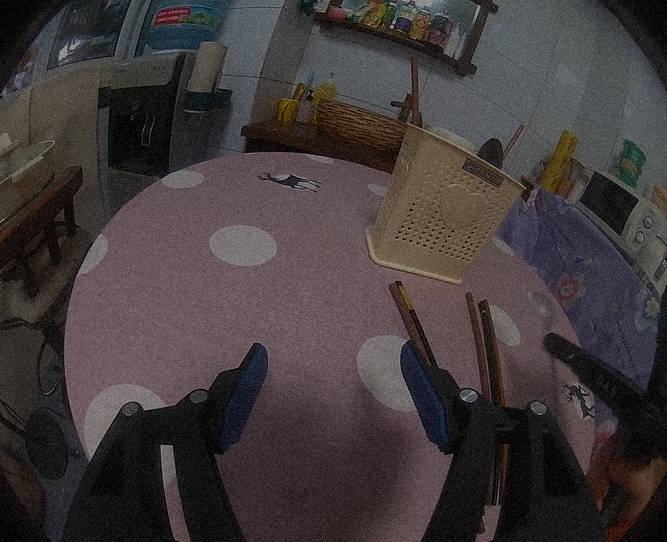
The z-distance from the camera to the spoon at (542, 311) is 13.5 inches.
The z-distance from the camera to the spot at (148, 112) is 19.3 inches.
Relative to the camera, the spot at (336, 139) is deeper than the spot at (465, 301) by 19.6 inches.
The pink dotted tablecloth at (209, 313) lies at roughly 6.9 inches from the camera.
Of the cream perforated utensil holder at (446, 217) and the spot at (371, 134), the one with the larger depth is the spot at (371, 134).
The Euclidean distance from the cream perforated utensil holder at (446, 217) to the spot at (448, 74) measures 45.2 inches.
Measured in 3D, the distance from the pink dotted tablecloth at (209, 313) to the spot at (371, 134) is 30.5 inches.
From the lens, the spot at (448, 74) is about 32.2 inches away.
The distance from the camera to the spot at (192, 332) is 6.2 inches.
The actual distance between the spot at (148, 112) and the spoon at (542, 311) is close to 43.2 inches.
